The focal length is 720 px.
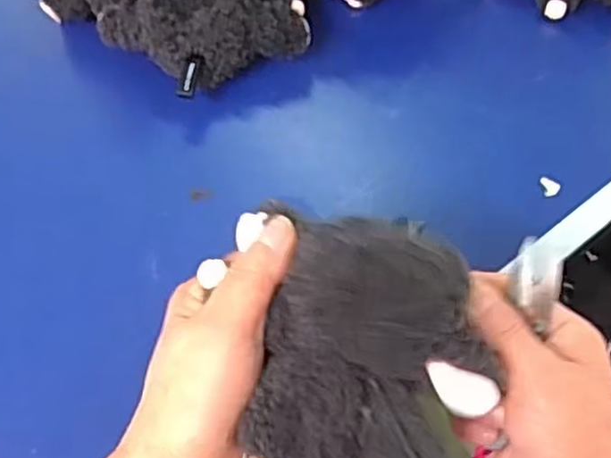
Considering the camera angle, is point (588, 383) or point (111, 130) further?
point (111, 130)

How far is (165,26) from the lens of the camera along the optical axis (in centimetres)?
50.3

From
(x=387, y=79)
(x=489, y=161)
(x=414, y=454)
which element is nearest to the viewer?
(x=414, y=454)

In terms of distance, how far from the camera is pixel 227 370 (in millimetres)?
302

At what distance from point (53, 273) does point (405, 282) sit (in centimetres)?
25.3

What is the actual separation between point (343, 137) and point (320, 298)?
0.709ft

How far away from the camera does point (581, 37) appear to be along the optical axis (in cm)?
53.2

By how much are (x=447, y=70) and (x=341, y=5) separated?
95 mm

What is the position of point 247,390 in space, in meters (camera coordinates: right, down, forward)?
(-0.025, 0.071, 0.305)

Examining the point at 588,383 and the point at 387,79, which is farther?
the point at 387,79

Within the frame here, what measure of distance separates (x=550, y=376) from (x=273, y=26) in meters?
0.306

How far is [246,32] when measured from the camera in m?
0.501

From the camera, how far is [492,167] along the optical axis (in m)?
0.466

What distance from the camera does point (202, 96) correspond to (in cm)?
51.7

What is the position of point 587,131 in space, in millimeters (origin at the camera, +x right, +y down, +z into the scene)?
(184, -61, 471)

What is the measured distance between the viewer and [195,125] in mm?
508

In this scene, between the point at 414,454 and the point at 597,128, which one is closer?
the point at 414,454

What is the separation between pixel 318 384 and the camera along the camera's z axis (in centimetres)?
29.4

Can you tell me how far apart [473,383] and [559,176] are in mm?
201

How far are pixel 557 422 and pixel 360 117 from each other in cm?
27.0

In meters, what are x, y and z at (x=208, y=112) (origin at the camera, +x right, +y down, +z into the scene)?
(-0.065, -0.076, 0.514)

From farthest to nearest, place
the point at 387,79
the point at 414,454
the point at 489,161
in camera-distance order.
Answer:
the point at 387,79, the point at 489,161, the point at 414,454

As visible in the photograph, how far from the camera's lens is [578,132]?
47.2cm
